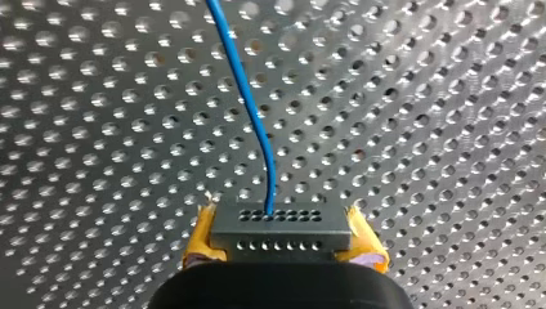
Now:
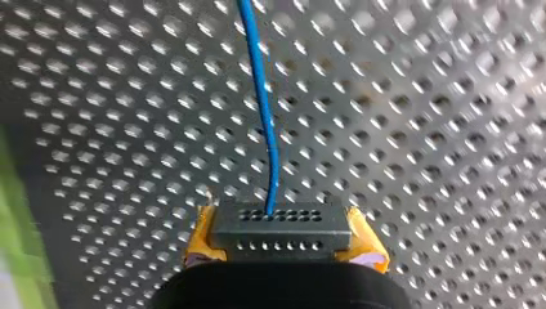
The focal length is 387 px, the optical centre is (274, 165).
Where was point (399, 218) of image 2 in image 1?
[310, 176]
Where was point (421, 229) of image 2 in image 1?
[330, 183]
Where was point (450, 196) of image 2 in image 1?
[347, 149]
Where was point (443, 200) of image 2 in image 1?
[342, 154]
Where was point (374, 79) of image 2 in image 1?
[261, 56]
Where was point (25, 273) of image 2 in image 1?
out of view
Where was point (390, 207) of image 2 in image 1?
[300, 168]
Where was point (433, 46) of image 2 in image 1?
[305, 21]
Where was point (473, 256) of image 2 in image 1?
[376, 198]
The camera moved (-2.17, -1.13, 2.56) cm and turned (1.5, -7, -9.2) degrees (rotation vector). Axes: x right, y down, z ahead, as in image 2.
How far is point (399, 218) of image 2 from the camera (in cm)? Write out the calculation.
In image 1: (310, 176)
Lens distortion: small
With the camera's turn undone = (310, 176) rotated by (-1.5, 7, 9.2) degrees = (355, 196)
Parallax in x = 355 - 399 = -44 px
Pixels from centre = 355 - 274 = 81 px
Depth = (focal length * move right - pixels from centre * move ahead) / parallax = (387 * (-2.17) - 81 * 2.56) / (-44) = (-839.79 - 207.36) / (-44) = -1047.15 / (-44) = 23.8 cm
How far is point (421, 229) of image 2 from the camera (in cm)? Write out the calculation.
In image 1: (330, 183)
Lens distortion: small
With the camera's turn undone = (330, 183) rotated by (-1.5, 7, 9.2) degrees = (375, 207)
Parallax in x = 375 - 421 = -46 px
Pixels from centre = 375 - 274 = 101 px
Depth = (focal length * move right - pixels from centre * move ahead) / parallax = (387 * (-2.17) - 101 * 2.56) / (-46) = (-839.79 - 258.56) / (-46) = -1098.35 / (-46) = 23.9 cm
